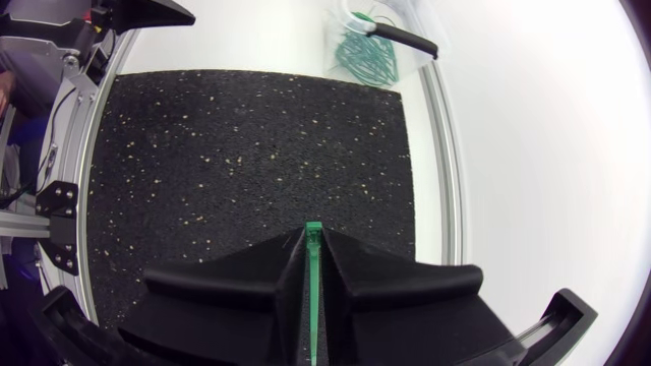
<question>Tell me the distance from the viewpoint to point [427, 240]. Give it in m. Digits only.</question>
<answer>0.395</answer>
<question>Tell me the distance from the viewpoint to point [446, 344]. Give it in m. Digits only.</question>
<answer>0.026</answer>
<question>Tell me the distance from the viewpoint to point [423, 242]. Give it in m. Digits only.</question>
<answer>0.392</answer>
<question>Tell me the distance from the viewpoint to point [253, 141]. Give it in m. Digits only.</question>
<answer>0.343</answer>
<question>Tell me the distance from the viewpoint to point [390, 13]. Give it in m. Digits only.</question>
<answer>0.526</answer>
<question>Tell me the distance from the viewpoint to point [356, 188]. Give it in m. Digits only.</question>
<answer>0.368</answer>
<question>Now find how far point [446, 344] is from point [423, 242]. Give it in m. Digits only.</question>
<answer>0.423</answer>
